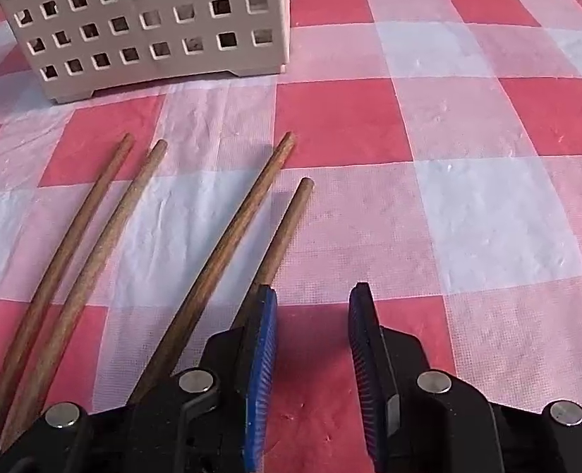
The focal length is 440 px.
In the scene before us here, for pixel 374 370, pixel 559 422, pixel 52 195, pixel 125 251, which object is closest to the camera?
pixel 559 422

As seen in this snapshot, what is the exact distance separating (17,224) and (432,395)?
0.584 feet

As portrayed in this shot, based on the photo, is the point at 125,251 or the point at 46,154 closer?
the point at 125,251

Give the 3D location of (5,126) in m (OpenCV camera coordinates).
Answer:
(-0.172, -0.061, 0.214)

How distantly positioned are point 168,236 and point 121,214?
0.074 ft

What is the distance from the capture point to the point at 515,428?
7.0 cm

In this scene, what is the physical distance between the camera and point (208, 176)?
0.171 m

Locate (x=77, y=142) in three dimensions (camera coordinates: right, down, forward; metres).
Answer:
(-0.106, -0.044, 0.195)

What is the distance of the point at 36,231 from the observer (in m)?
0.164

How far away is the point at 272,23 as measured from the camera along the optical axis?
0.181 meters

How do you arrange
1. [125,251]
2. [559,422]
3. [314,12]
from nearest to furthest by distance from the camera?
[559,422]
[125,251]
[314,12]

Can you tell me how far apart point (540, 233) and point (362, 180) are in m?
0.071

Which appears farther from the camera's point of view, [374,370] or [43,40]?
[43,40]

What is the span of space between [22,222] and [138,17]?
0.107 metres

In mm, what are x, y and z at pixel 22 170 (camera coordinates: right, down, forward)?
(-136, -30, 188)

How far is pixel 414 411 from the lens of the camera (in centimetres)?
7.5

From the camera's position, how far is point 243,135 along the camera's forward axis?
0.599 ft

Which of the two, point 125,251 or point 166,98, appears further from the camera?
point 166,98

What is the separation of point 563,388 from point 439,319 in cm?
4.7

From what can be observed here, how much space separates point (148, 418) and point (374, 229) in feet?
0.340

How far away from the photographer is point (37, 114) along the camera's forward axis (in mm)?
215

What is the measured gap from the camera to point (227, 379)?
8.4 cm

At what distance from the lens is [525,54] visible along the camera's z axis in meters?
0.204
